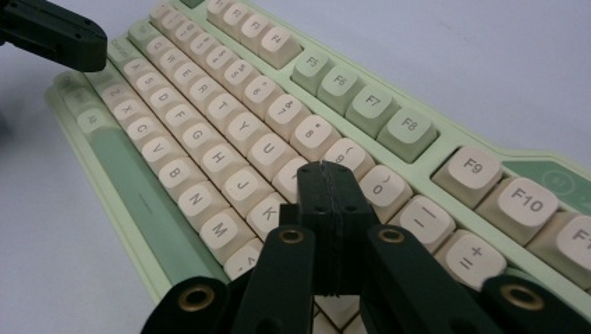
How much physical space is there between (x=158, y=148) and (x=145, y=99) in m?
0.04

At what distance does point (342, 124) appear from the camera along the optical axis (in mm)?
137

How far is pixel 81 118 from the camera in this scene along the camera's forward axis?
0.17m

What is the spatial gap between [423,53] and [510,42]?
0.05m

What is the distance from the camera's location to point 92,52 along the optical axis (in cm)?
15.5

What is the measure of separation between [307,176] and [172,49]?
141 millimetres

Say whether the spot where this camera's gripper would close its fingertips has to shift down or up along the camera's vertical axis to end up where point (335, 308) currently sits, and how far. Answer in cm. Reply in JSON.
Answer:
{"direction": "down", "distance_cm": 3.3}

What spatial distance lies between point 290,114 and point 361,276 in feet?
0.27

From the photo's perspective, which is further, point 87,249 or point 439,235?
point 87,249

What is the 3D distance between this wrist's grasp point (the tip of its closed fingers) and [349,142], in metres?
0.03

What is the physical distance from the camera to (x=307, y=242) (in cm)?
6.8

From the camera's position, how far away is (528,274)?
0.317 feet

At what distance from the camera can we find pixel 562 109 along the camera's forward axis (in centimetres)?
15.5

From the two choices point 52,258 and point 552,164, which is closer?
point 552,164

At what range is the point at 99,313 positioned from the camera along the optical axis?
14.1 cm

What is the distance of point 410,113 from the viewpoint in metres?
0.12

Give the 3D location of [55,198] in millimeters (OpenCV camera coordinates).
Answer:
(-144, 18, 180)

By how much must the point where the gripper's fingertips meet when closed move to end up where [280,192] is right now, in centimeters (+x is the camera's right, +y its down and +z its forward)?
(-1.5, 0.2, 1.7)

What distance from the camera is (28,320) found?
0.14m

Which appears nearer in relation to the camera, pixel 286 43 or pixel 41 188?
pixel 286 43

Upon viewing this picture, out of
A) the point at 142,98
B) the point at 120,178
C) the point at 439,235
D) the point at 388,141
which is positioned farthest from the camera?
the point at 142,98

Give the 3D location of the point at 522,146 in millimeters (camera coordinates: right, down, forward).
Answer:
(113, -10, 148)

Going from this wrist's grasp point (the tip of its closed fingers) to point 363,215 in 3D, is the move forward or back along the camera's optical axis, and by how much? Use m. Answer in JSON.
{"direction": "back", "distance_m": 0.037}

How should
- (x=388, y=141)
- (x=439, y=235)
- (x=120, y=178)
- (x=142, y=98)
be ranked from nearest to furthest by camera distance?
(x=439, y=235)
(x=388, y=141)
(x=120, y=178)
(x=142, y=98)

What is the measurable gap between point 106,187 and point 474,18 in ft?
0.80

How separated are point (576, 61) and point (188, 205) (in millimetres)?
220

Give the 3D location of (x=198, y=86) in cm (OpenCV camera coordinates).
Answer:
(-5.2, -4.4, 16.4)
